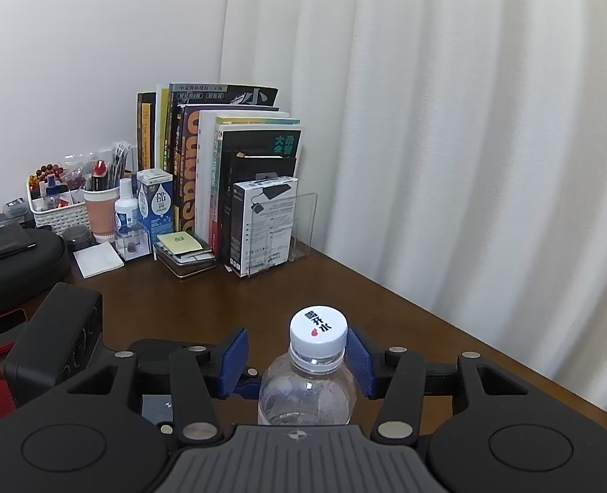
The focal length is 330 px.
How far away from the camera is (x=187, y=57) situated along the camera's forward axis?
2.332 ft

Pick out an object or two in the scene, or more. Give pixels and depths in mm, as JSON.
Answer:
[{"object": "box", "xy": [265, 225], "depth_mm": 520}, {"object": "white cap", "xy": [318, 332], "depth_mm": 162}, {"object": "basket", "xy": [56, 214], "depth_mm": 530}]

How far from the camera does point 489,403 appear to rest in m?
0.060

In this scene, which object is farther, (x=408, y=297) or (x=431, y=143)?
(x=408, y=297)

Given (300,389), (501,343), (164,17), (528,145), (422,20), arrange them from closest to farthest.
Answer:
(300,389)
(528,145)
(422,20)
(501,343)
(164,17)

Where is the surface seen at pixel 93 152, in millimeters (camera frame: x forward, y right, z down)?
(645, -486, -223)

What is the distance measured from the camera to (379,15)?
0.452 metres

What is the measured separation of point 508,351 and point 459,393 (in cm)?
50.5

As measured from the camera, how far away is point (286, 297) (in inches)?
20.15

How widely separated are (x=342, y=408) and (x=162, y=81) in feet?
2.663

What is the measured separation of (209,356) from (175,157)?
0.512 metres

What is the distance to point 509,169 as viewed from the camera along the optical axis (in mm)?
395

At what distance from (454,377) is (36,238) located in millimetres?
630

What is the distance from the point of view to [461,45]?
0.389 meters

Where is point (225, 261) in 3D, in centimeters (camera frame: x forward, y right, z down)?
(55.2, -13.1, 2.5)

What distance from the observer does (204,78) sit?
76.9 cm

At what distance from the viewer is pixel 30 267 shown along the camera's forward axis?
1.258ft

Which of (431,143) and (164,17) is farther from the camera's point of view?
(164,17)
